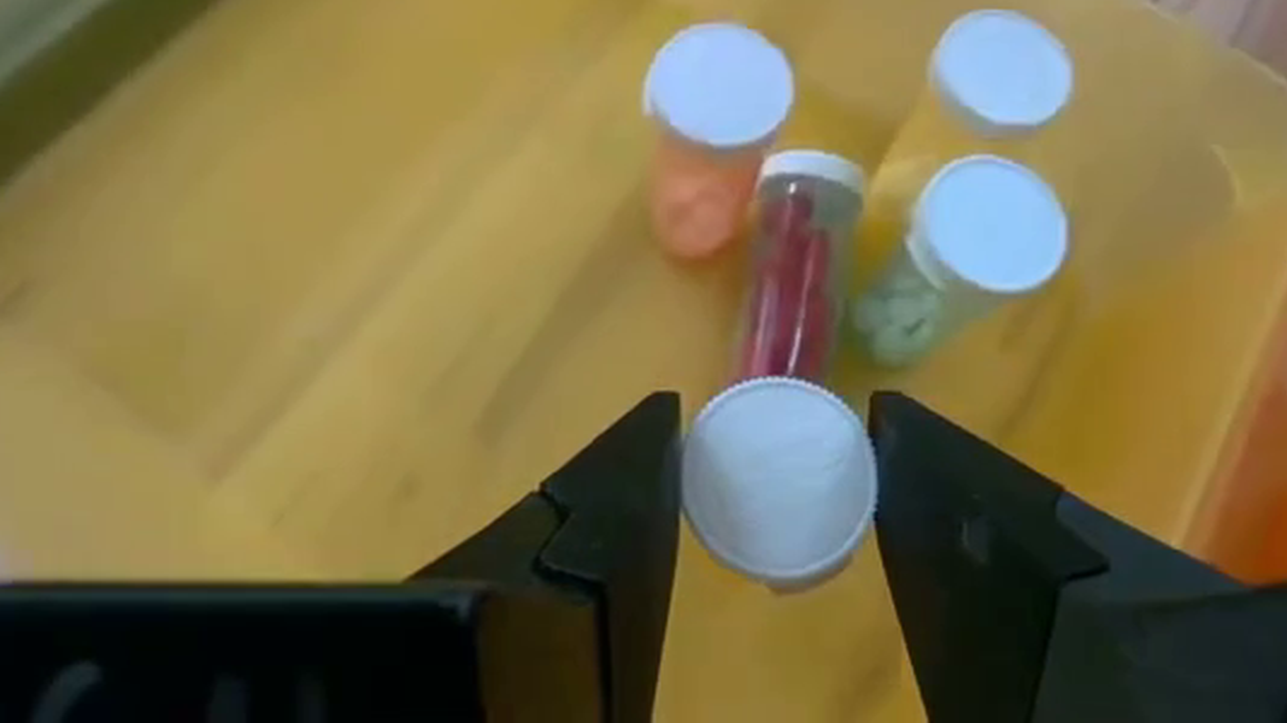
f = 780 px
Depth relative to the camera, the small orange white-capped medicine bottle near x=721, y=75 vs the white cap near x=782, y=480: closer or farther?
farther
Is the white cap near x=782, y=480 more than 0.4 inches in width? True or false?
True.
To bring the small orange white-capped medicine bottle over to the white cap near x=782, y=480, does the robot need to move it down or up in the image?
down
